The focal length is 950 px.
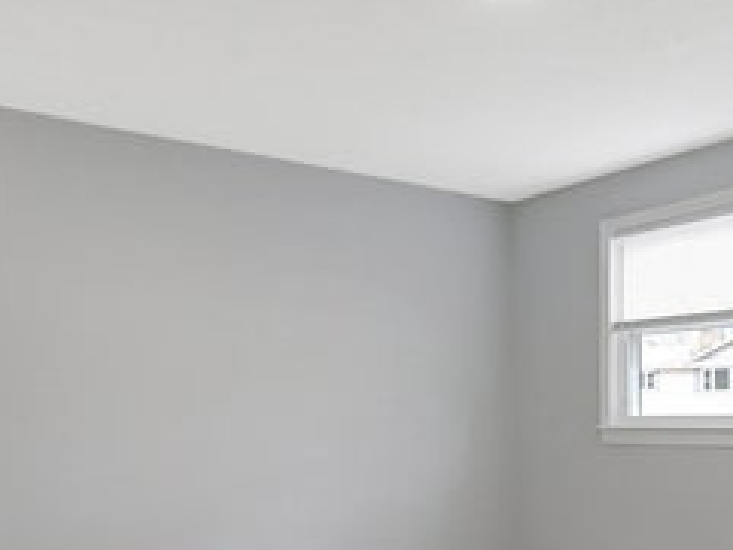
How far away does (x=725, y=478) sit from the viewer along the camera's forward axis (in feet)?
12.7

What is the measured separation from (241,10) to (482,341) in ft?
8.63

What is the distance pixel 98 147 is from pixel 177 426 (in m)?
1.19

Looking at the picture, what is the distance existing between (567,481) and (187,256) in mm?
2169

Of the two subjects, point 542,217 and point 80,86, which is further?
point 542,217

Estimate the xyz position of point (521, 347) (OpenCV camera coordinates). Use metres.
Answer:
(0.87, 0.41, 5.23)

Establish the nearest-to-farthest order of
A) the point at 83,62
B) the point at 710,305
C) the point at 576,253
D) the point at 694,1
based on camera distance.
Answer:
1. the point at 694,1
2. the point at 83,62
3. the point at 710,305
4. the point at 576,253

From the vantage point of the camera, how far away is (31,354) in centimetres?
395

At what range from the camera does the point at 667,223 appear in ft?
14.3

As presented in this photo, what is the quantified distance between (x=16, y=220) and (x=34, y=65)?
27.8 inches

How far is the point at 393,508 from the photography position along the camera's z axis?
4746mm

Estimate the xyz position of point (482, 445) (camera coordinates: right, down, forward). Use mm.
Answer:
(636, 933, 5080)

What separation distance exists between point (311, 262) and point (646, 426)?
5.87 feet

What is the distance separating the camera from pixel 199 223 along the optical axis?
173 inches

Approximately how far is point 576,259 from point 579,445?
3.18 feet

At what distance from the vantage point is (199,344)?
14.2ft

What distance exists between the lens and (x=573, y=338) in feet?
16.0

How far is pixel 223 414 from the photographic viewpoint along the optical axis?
4.35 metres

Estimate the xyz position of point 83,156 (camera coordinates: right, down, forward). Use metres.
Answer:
(-1.10, -0.45, 4.17)

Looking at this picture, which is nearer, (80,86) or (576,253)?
(80,86)

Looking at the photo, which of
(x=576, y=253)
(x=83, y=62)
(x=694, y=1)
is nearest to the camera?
(x=694, y=1)

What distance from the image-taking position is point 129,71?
11.7 ft

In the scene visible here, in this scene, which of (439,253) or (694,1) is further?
(439,253)
